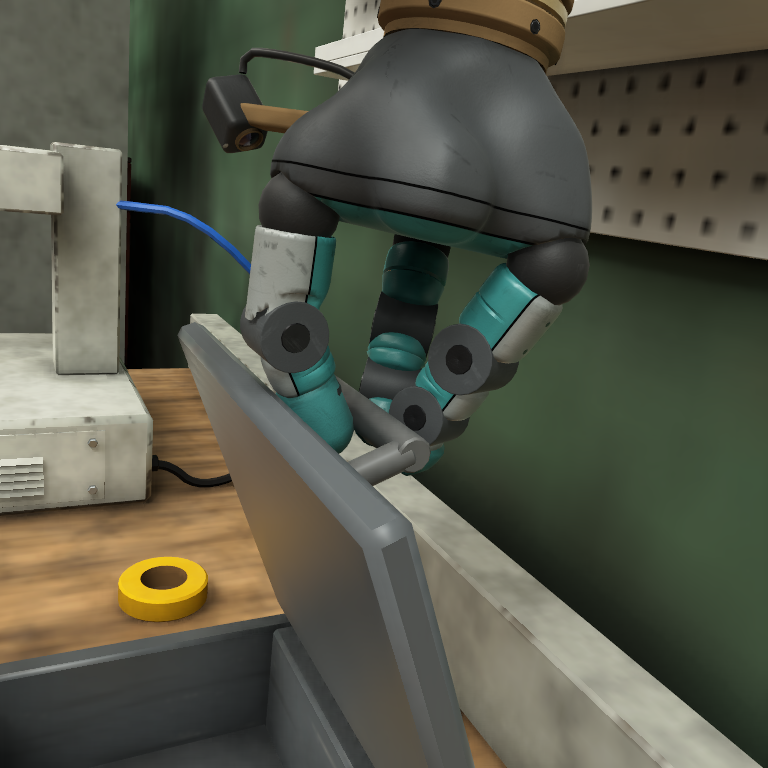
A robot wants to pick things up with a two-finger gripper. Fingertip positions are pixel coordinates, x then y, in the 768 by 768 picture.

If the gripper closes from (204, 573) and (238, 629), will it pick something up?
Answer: No

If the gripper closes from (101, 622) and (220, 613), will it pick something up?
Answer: No

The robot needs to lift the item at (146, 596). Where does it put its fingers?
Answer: [[105, 597], [218, 592]]

